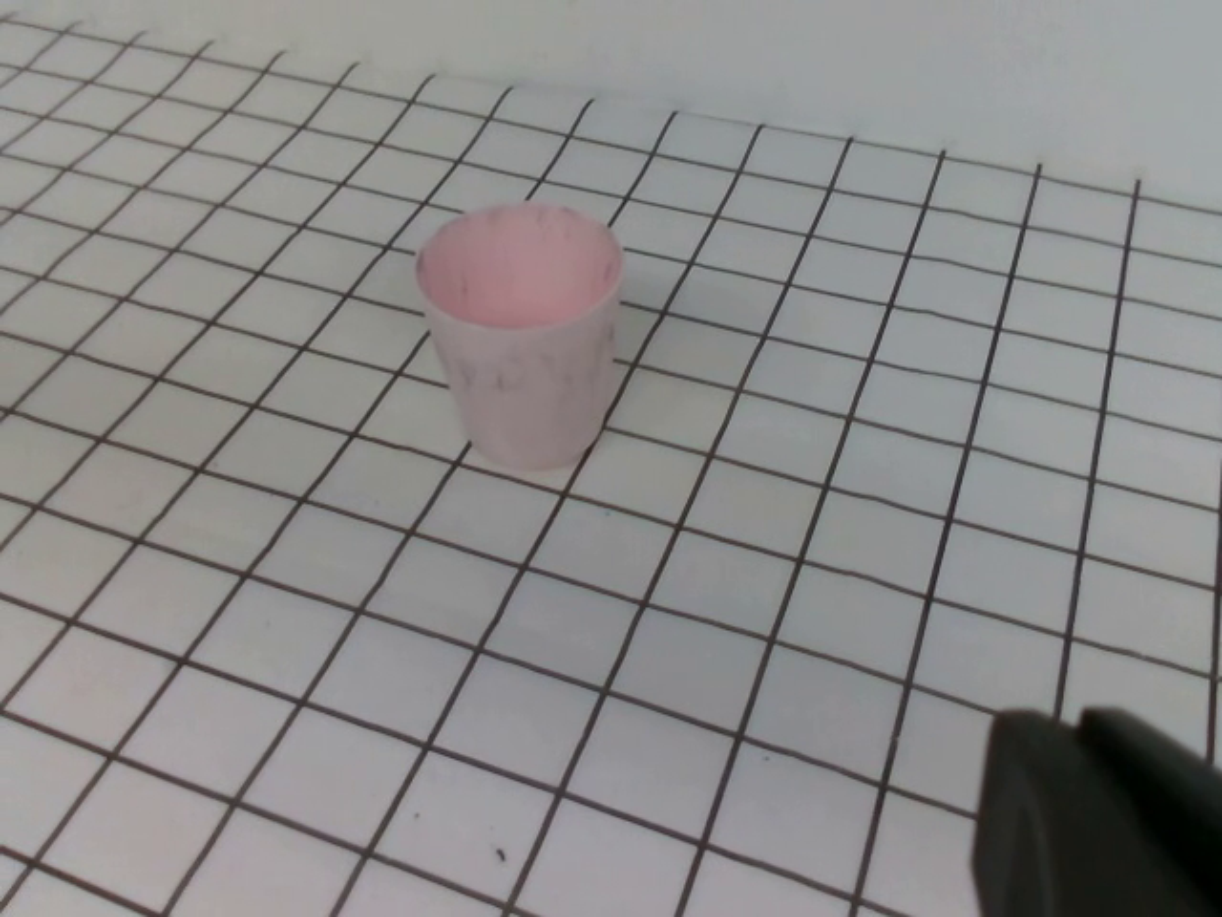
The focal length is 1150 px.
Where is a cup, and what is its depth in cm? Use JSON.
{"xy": [520, 342], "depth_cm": 41.8}
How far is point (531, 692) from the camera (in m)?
0.41
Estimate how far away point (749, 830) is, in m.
0.38
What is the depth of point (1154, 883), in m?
0.08
